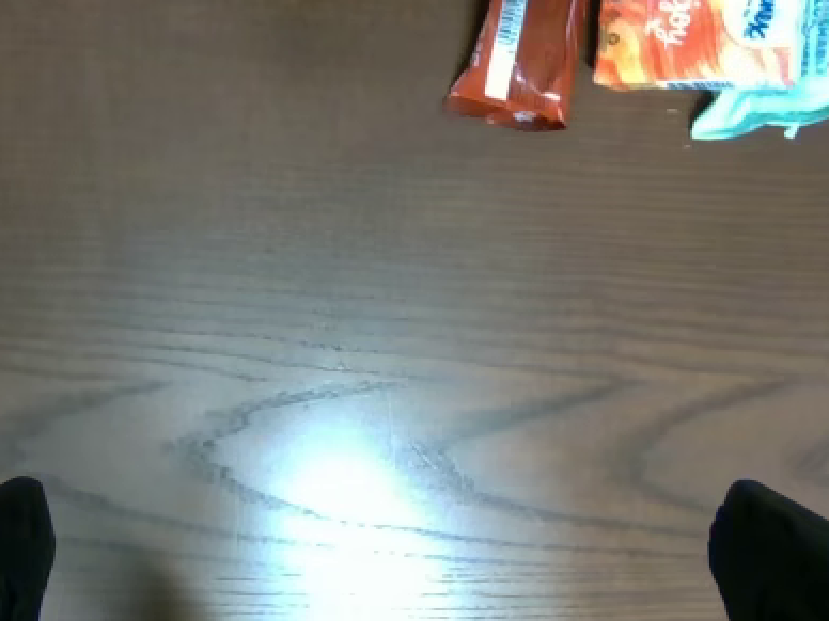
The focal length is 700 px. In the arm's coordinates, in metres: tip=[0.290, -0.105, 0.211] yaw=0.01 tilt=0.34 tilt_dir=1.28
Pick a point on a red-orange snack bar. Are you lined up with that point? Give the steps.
Red-orange snack bar: pixel (513, 88)
Where the gripper would land: (327, 282)
Error right in the picture: about 0.075 m
Error up in the picture: about 0.084 m
Picture right, in the arm's axes = (cos(yaw), sin(yaw)) = (cos(0.01), sin(0.01)) = (1.000, 0.010)
Picture up, in the arm's axes = (-sin(yaw), cos(yaw)) = (-0.010, 1.000)
Move = error right * picture right + error up * picture up = 0.075 * (1.000, 0.010) + 0.084 * (-0.010, 1.000) = (0.074, 0.085) m
Goal = tip + move = (0.290, -0.105) + (0.074, 0.085) = (0.364, -0.020) m
Length of the move = sqrt(0.074^2 + 0.085^2) = 0.113 m
Lined up (within 0.02 m)? 0.113 >= 0.02, so no
